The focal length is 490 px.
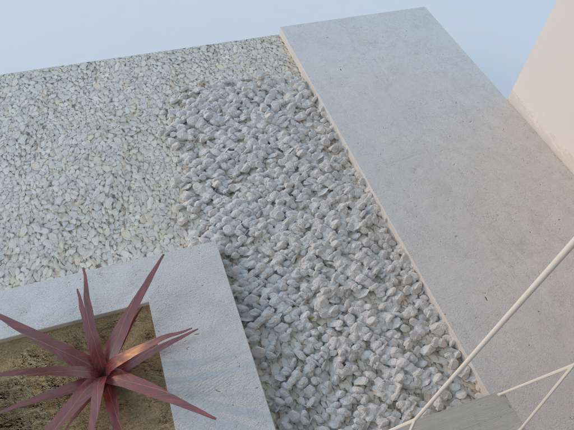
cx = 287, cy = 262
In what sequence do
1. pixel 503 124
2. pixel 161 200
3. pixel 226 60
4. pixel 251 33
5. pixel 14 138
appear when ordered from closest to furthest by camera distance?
pixel 161 200 < pixel 14 138 < pixel 503 124 < pixel 226 60 < pixel 251 33

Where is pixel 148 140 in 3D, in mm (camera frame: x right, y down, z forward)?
(-746, -657, 2673)

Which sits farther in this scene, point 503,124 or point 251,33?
point 251,33

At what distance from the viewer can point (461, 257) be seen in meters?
2.27

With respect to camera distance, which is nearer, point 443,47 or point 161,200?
point 161,200

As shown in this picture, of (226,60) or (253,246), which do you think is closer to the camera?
(253,246)

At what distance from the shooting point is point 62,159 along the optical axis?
2560 mm

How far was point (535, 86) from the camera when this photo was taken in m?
2.71

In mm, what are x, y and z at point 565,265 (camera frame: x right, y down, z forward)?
(1281, 18, 2273)

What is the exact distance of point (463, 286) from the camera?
2.18 m

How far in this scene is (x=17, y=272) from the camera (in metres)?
2.17

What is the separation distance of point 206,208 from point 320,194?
0.57 m

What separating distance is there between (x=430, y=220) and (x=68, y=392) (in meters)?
1.73

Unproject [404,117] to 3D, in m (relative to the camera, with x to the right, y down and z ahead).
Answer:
(0.67, -0.82, 2.81)

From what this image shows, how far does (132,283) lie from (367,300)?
1.01m

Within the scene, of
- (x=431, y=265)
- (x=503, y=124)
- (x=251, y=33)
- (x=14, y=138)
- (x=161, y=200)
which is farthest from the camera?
(x=251, y=33)

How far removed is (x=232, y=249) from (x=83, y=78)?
156cm

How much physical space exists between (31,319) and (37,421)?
1.34ft

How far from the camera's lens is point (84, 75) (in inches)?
116

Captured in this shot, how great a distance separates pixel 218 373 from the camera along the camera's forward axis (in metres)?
1.84

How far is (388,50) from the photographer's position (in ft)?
10.4

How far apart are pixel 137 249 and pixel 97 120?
0.94 metres

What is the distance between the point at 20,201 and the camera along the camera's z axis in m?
2.39
